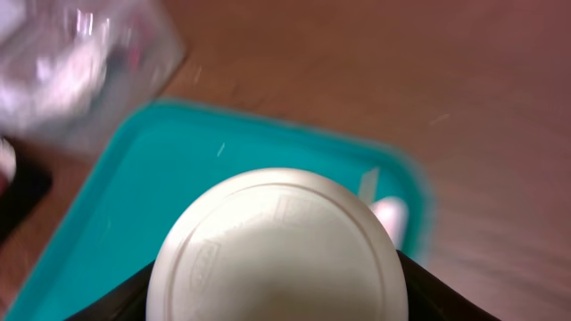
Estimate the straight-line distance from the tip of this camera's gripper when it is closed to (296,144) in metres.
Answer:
0.173

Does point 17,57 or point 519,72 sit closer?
point 519,72

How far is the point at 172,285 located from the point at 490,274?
21.7 cm

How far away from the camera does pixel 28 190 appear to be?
0.291 m

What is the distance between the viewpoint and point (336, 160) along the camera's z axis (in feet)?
0.818

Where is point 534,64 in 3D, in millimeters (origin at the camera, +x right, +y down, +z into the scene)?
(218, -82, 247)

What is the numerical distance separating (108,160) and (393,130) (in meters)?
0.278

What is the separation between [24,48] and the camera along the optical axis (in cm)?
38.0

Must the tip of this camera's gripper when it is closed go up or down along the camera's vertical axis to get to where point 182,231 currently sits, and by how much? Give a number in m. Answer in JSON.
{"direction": "up", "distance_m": 0.018}

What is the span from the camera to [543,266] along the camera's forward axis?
0.622 ft

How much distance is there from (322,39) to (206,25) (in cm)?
15.5

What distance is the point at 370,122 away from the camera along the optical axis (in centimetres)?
26.0

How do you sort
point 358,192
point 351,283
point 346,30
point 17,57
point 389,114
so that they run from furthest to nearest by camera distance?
point 17,57, point 346,30, point 389,114, point 358,192, point 351,283

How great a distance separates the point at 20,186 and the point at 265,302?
33.8cm

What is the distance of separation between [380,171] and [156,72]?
0.857 feet

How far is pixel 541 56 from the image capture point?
24.9 centimetres

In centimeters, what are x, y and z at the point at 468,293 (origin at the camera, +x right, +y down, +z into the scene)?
(12.5, 9.0, 19.2)

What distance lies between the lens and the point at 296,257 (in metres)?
0.063

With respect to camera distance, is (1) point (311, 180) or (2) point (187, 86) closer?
(1) point (311, 180)

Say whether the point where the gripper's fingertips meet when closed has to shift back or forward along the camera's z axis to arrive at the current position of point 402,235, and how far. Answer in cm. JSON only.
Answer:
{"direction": "forward", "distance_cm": 11.6}

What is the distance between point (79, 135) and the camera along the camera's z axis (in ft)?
1.066

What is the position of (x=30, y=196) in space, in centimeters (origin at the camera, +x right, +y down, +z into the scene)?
(-25.9, 3.8, 29.4)

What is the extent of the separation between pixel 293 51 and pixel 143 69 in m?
0.167

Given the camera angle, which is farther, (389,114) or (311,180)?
(389,114)

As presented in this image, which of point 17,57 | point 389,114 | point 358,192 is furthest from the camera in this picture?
point 17,57

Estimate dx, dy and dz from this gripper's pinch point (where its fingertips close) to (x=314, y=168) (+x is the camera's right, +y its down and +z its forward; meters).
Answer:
(0.028, -0.027, 0.156)

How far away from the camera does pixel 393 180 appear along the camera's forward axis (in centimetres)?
22.9
